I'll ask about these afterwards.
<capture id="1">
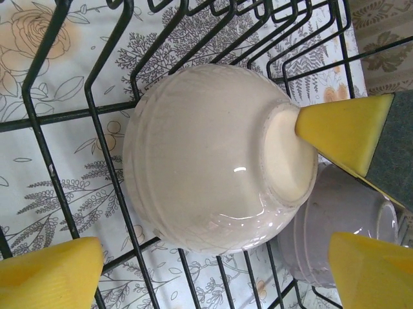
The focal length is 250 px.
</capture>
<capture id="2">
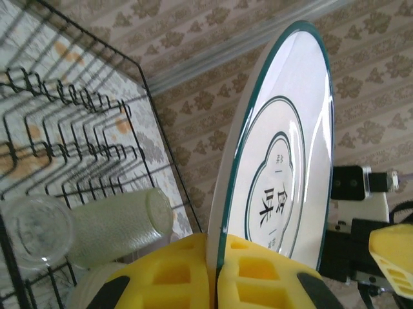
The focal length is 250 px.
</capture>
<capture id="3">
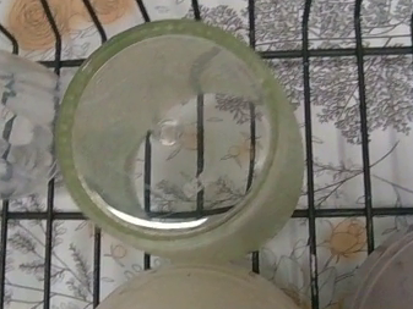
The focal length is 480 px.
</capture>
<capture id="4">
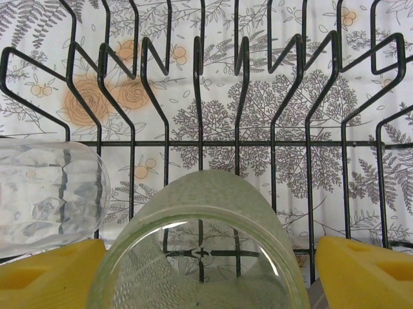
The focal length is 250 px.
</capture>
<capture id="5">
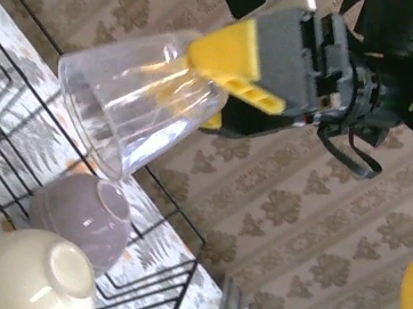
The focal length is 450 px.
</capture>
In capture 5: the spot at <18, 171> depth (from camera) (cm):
50.0
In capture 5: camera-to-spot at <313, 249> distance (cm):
79.7
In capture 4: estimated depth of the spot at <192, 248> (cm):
19.2
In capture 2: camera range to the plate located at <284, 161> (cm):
16.1
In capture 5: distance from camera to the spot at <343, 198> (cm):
76.6
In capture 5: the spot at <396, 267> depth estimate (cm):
78.5
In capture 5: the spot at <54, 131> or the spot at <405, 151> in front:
spot at <54, 131>
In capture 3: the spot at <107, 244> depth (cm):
25.5
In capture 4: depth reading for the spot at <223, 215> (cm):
7.8
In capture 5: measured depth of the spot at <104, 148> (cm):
22.7
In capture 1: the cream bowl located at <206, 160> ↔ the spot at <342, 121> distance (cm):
6.1
